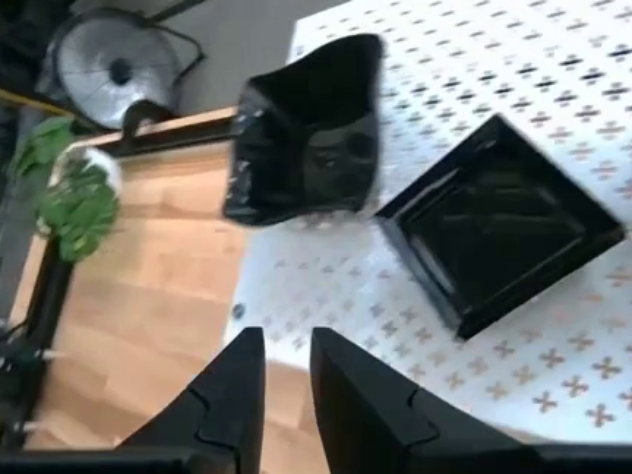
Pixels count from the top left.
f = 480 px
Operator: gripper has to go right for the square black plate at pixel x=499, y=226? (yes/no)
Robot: yes
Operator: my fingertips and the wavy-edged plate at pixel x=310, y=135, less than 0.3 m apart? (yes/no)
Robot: yes
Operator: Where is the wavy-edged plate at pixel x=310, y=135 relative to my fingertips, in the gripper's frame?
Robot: 0.024 m to the right, 0.029 m up, 0.178 m forward
